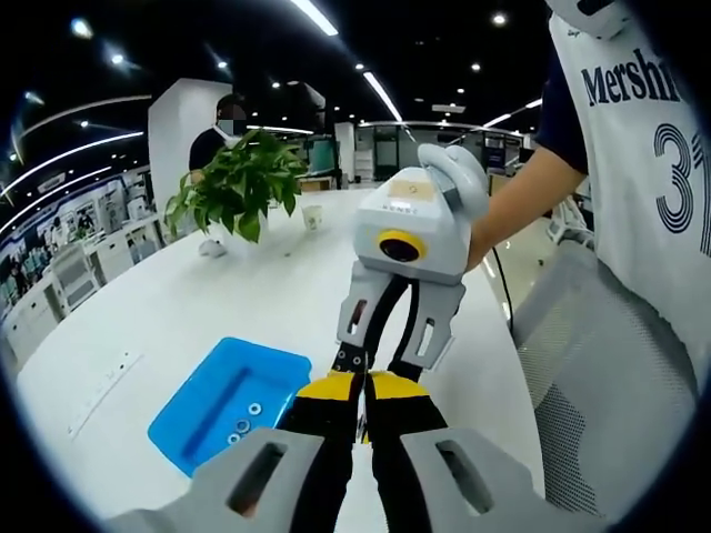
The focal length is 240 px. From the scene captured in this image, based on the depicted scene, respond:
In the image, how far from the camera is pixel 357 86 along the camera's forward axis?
139.31 inches

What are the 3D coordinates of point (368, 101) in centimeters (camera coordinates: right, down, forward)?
(18.4, -378.4, 433.6)

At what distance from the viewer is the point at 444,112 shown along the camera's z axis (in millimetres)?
4600

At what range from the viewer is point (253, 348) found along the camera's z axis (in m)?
0.235

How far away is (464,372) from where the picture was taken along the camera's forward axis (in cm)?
24.4

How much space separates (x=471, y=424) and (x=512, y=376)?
89 millimetres

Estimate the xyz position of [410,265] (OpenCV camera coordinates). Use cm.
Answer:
(3.1, -0.2, 14.4)

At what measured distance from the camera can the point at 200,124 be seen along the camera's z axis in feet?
7.357

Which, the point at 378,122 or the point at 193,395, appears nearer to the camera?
the point at 193,395

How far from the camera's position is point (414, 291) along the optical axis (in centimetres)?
16.5

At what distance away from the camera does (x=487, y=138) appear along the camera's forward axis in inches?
180.35

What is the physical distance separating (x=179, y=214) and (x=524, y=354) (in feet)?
2.428

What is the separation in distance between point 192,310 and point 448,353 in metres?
0.460

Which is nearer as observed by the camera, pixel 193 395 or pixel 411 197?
pixel 411 197

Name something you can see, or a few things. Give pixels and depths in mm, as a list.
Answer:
- leafy plant (234, 189): 418 mm

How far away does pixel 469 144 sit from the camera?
4856mm

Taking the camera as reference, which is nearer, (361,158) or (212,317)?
(212,317)

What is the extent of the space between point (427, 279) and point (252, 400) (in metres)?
0.229
